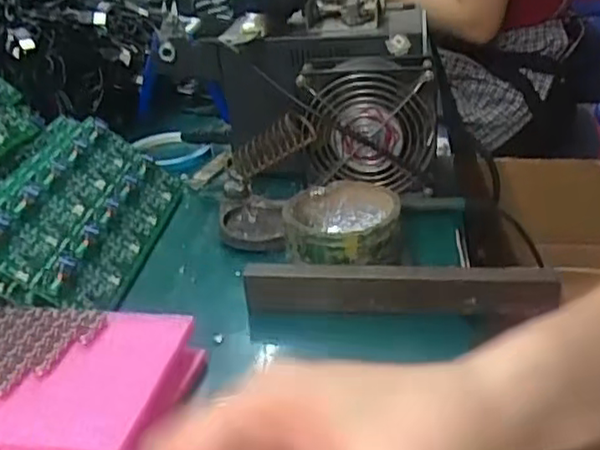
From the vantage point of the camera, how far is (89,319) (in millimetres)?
425

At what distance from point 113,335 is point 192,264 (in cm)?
12.6

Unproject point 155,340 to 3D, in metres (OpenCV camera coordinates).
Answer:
(-0.088, 0.070, 0.413)

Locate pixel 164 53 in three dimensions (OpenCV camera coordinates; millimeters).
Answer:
(-123, -157, 616)

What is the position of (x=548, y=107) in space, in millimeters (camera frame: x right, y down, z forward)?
(444, -210, 1165)

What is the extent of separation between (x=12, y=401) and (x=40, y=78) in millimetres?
426

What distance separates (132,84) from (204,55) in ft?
0.516

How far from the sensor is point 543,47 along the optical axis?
116.5 cm

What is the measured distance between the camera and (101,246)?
52.0 centimetres

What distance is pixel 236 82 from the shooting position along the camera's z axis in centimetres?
61.7

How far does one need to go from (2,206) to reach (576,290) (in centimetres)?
66.2

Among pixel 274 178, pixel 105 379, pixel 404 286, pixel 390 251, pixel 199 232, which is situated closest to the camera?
pixel 105 379

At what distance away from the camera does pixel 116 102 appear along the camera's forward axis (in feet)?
2.428

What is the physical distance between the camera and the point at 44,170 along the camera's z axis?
1.762 feet

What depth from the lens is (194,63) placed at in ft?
2.024

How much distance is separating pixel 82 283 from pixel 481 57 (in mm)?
880

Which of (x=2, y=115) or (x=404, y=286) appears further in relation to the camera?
(x=2, y=115)

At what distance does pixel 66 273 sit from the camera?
1.566 feet

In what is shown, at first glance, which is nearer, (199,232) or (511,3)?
(199,232)

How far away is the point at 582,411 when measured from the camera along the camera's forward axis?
26.4cm

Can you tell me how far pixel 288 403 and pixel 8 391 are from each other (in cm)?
22.2

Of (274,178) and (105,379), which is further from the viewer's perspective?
(274,178)

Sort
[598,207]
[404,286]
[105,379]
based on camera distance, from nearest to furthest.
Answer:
[105,379], [404,286], [598,207]
